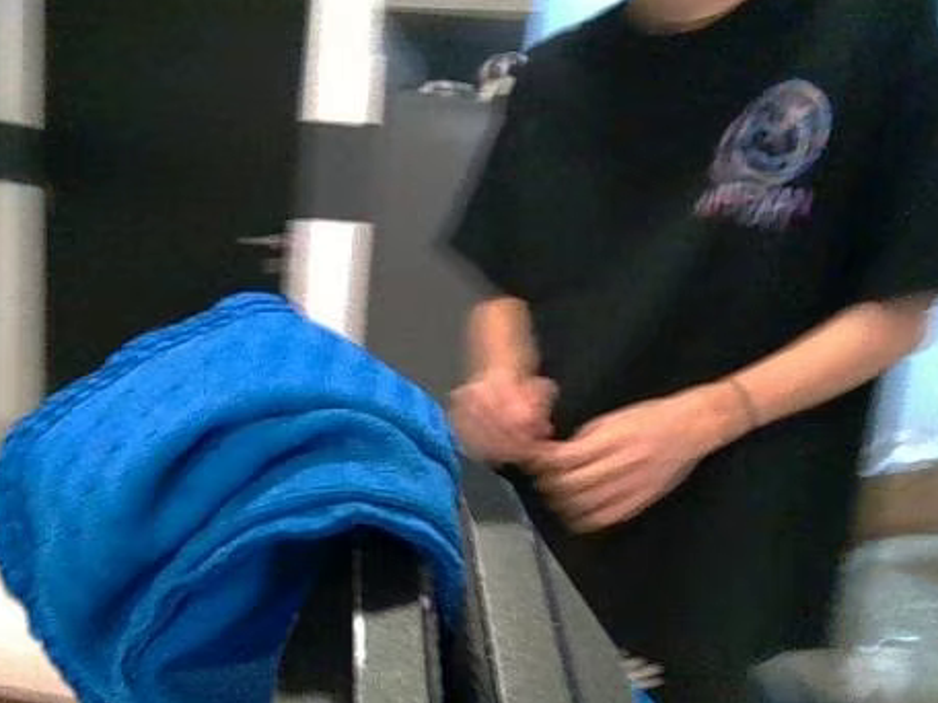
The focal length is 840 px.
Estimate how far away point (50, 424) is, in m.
0.114
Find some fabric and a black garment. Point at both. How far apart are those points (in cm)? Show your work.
Fabric: pixel (171, 500), depth ≈ 9.0 cm
Black garment: pixel (688, 196), depth ≈ 82.1 cm
Offset in the image plane ≈ 39.2 cm
Depth offset = 82.1 − 9.0 = 73.1 cm
Straight-line distance = √(offset in the image plane² + depth offset²) = √(39.2² + 73.1²) = 82.9 cm
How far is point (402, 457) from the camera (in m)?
0.091
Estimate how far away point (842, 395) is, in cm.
80.1
